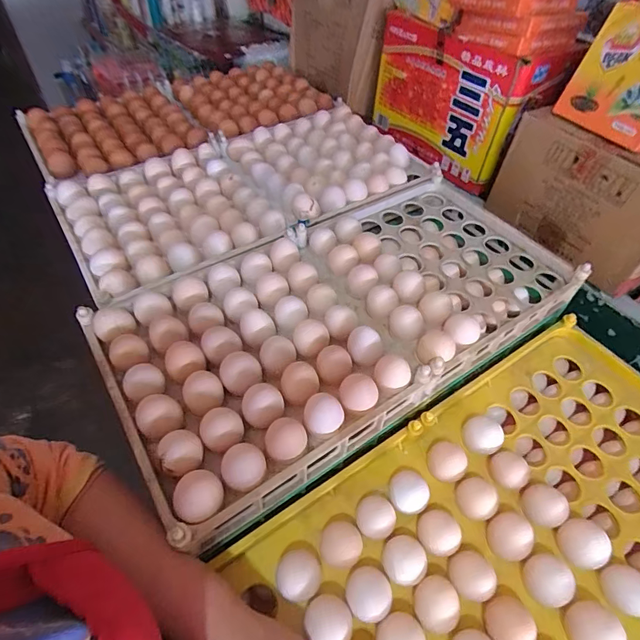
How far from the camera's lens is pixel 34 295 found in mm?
1856

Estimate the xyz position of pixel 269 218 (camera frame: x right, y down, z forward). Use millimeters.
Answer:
(-73, -149, 591)

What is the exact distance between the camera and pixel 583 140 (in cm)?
56.5

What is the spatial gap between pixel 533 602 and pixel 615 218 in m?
0.486

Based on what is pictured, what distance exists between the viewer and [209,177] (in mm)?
664

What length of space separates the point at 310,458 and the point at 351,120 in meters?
0.667

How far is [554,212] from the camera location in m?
0.625

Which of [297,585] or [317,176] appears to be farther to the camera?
[317,176]

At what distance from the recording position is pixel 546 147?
1.959ft

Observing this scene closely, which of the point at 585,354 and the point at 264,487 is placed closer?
the point at 264,487

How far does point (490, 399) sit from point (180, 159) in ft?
2.021

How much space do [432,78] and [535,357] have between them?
522 mm

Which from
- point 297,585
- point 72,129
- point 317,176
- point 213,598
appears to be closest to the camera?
point 213,598

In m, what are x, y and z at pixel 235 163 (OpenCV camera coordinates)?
(-0.158, -0.294, 0.756)

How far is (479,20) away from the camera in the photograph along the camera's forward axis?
2.110ft

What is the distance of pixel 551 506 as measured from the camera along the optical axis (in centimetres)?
41.2

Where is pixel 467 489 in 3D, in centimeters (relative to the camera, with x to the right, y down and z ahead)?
(15.6, 17.9, 42.6)

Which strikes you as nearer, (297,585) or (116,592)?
(116,592)

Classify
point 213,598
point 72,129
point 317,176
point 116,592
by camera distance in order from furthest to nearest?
point 72,129, point 317,176, point 213,598, point 116,592

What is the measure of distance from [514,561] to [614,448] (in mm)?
215

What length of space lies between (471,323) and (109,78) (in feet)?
3.175

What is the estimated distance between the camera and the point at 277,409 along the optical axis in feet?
1.337

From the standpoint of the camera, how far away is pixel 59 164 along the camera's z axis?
2.272 ft
